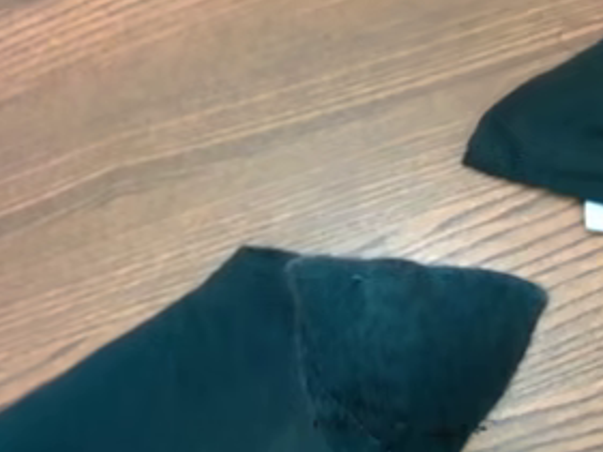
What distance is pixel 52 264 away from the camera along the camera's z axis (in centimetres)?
45.0

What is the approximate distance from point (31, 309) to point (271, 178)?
16.6 centimetres

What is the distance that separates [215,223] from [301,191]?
5.6 cm

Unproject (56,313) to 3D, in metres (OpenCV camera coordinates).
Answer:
(-0.146, 0.054, 0.438)

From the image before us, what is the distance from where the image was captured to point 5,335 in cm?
44.0

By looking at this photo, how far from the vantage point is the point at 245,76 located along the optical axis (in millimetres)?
471

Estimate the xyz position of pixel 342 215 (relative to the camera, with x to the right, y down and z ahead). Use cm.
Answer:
(2.6, -0.6, 42.5)

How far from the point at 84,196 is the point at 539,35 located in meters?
0.310

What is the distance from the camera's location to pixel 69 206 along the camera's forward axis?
1.517 feet

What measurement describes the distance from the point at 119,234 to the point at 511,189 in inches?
9.57

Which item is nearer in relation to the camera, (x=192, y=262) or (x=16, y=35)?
(x=192, y=262)

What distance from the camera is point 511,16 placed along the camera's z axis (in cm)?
44.9

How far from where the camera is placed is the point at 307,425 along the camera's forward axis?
385 millimetres

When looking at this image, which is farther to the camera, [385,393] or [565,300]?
[565,300]

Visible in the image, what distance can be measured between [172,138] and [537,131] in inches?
9.05

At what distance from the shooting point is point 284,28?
1.568ft

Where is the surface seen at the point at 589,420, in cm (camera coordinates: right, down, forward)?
(15.5, 10.6, 35.7)

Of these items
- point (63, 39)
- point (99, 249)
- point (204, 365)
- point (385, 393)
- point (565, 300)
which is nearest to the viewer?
point (385, 393)

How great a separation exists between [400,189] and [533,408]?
0.150m

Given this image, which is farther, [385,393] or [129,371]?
[129,371]

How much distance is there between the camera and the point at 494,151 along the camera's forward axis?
405mm

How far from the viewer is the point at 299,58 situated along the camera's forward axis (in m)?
0.468

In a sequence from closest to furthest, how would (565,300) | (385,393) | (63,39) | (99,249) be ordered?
(385,393), (565,300), (99,249), (63,39)
